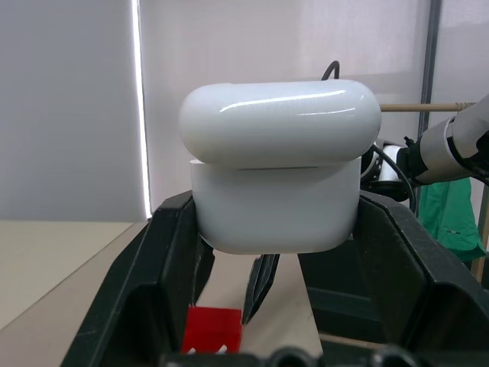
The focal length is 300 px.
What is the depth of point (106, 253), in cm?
54.3
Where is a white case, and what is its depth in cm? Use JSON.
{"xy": [279, 165], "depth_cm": 8.0}
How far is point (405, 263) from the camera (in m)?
0.064
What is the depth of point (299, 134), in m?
0.071
